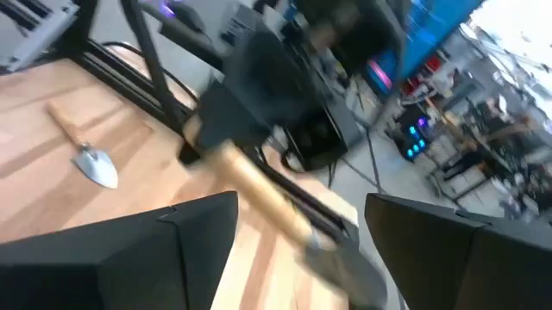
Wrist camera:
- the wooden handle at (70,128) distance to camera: 0.438 m
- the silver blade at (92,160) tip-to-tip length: 0.071 m
